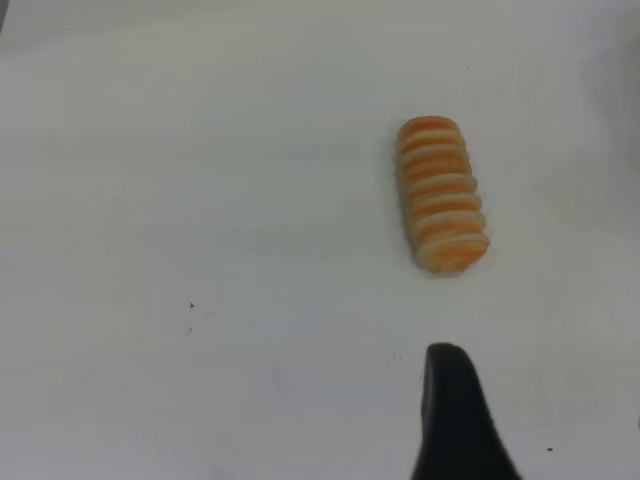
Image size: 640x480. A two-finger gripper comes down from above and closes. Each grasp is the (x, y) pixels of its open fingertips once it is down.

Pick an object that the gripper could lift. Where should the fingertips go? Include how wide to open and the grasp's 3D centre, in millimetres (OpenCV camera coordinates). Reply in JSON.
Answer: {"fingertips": [[391, 200], [483, 193]], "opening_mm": 83, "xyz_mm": [99, -45, 547]}

